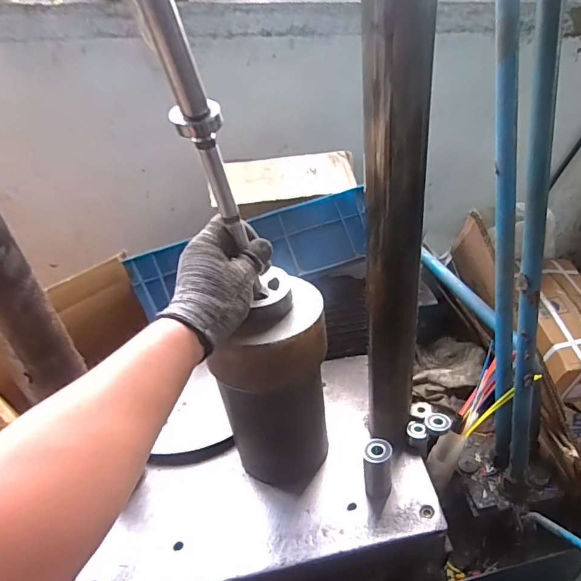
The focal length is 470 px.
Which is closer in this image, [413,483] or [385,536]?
[385,536]

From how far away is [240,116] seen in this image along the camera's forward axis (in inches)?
42.07

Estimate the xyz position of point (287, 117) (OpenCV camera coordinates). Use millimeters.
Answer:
(18, -333, 1073)

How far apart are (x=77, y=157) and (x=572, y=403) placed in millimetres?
1200

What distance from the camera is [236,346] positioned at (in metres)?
0.536

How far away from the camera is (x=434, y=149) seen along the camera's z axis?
116.2 centimetres

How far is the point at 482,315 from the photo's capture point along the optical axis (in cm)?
75.5

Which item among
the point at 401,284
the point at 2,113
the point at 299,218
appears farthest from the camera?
the point at 2,113

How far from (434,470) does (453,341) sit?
0.440 metres

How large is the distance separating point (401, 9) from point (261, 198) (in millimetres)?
488

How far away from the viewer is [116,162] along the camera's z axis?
3.679 ft

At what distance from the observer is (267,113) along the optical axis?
1.069 meters

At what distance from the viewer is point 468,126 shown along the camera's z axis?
110.3cm

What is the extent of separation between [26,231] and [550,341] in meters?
1.144

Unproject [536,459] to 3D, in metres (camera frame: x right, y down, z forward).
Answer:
(0.422, 0.288, 0.701)

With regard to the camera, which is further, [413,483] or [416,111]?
[413,483]

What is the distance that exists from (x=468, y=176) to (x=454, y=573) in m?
0.894

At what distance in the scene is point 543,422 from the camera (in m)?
0.683

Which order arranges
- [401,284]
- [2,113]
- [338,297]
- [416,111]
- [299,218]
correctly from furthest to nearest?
[2,113], [338,297], [299,218], [401,284], [416,111]

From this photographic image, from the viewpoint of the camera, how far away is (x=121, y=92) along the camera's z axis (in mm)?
1062

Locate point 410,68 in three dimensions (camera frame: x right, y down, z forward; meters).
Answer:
(0.112, -0.186, 0.442)

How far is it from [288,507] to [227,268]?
34.6 cm

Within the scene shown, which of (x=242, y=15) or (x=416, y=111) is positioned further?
(x=242, y=15)
